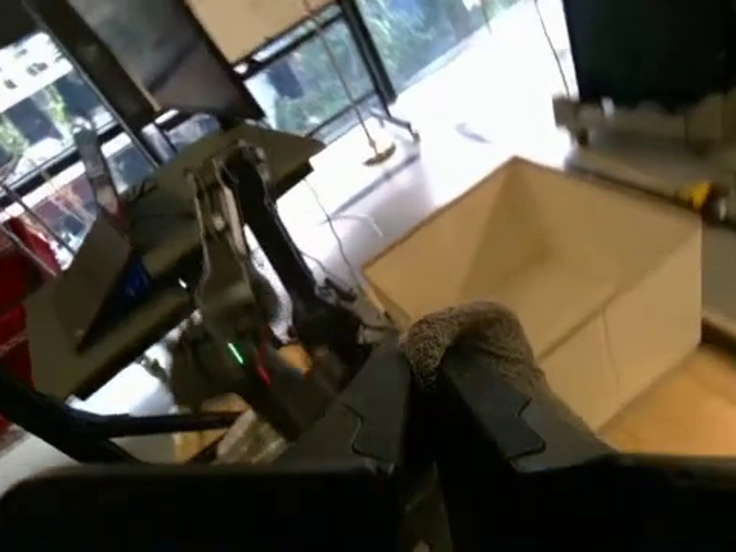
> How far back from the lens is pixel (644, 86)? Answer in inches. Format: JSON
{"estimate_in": 82.9}
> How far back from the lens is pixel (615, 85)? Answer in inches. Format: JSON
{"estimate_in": 87.5}
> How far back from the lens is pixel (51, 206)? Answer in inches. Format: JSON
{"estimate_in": 113.7}
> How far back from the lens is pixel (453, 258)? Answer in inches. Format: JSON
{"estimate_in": 29.6}
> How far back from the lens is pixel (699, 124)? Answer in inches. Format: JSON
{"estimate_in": 75.3}
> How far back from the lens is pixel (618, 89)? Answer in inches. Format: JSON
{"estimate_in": 87.4}
